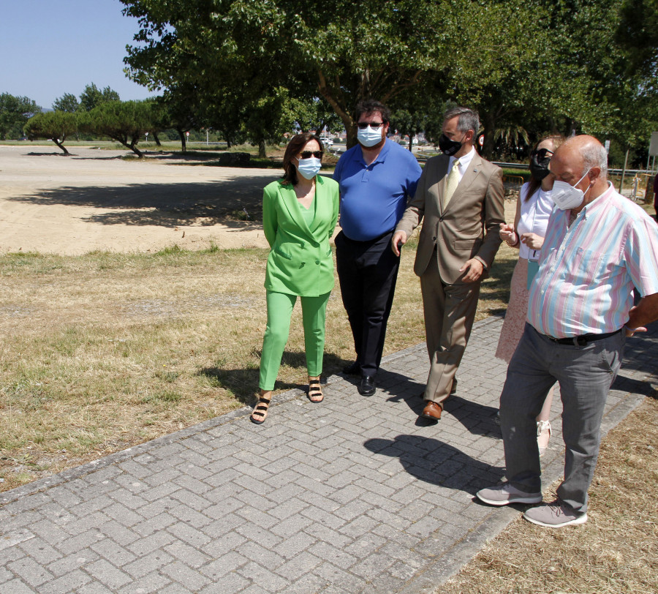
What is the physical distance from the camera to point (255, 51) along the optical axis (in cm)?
1508

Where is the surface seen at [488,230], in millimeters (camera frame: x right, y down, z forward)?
(1124, -471, 4539)

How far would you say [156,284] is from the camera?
9102 millimetres

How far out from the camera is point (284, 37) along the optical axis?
14766 mm

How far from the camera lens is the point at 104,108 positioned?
47375mm

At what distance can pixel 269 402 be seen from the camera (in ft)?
15.9

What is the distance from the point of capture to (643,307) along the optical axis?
3.02 meters

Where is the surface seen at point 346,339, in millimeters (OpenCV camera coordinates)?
(188, 442, 6785)

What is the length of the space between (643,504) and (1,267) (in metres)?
9.38

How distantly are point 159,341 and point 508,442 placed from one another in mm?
3923

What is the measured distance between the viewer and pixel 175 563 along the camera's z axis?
302 centimetres

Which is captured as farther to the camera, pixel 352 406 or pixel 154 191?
pixel 154 191

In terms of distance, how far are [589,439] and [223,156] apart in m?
41.9

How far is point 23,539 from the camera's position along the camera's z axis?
319 centimetres

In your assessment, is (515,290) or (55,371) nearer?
(515,290)

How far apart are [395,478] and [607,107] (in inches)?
1027

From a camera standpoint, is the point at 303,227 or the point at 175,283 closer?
the point at 303,227

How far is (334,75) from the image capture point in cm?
1608

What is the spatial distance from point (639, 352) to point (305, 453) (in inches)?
163

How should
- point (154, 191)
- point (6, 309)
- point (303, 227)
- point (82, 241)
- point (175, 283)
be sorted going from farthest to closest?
point (154, 191), point (82, 241), point (175, 283), point (6, 309), point (303, 227)

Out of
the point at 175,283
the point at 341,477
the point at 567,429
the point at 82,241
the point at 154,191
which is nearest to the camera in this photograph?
the point at 567,429

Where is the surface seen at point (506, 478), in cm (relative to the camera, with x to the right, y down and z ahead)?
(108, 110, 392)

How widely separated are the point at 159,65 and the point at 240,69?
2.59 metres
